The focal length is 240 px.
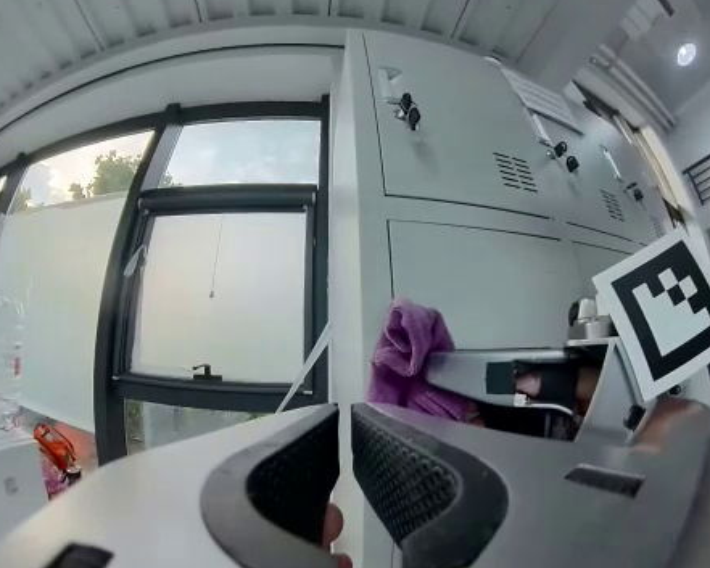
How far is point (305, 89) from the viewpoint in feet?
3.749

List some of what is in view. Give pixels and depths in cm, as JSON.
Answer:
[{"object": "cloth", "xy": [411, 351], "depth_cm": 16.1}]

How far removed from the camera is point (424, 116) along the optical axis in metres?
0.302

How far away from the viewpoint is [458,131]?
0.306 metres

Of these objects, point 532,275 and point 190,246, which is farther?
point 190,246

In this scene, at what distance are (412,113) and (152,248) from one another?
115.2 cm

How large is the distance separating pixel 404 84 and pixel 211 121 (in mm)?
1409

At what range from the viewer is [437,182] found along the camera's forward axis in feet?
0.889

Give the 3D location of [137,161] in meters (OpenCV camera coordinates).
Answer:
(-1.225, -0.710, 1.000)

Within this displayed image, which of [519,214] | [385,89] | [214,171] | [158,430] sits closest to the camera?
[519,214]

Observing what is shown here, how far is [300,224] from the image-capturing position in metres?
0.993

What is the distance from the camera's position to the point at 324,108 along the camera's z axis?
1245 mm

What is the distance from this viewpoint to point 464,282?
24.2 centimetres

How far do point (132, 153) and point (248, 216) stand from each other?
980 mm

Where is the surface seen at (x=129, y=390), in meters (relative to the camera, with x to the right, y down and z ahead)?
(-0.891, 0.426, 0.695)

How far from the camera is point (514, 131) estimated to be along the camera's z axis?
33.6 cm

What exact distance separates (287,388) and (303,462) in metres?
0.827

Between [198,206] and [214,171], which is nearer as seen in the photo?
[198,206]
